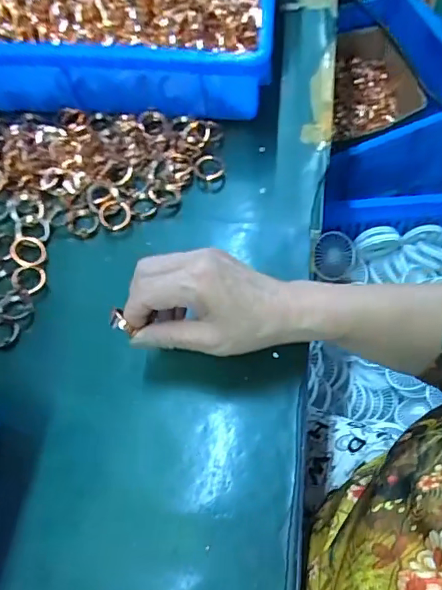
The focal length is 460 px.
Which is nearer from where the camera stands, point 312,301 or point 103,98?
point 312,301

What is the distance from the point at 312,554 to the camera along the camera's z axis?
329mm

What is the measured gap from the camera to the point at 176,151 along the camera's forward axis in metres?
0.501

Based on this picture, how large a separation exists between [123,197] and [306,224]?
6.58 inches

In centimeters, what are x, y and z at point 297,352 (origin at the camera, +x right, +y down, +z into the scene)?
(6.5, 5.1, 38.0)

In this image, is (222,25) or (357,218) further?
(357,218)

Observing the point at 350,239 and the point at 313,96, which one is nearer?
the point at 313,96

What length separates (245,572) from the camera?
28.6cm

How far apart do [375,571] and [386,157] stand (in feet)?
3.535

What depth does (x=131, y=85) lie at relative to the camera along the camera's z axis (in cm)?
51.2

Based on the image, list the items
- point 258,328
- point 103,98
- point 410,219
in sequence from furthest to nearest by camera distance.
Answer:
point 410,219 > point 103,98 > point 258,328

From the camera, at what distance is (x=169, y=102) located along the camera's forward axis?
20.82 inches

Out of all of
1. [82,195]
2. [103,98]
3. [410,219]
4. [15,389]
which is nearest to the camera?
[15,389]

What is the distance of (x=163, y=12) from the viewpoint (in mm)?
568

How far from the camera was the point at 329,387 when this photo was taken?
0.806 meters

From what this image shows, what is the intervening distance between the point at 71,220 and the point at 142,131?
0.368 ft

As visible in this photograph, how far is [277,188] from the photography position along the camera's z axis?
19.17 inches

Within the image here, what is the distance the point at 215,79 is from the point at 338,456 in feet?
1.277

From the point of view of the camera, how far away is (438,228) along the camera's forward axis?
933 millimetres

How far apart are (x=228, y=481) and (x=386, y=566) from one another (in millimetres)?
148

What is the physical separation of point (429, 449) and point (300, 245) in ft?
0.782

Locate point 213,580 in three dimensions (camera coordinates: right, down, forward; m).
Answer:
(-0.006, 0.200, 0.284)

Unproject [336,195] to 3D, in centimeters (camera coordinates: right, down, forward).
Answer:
(27.6, -19.8, 117.3)
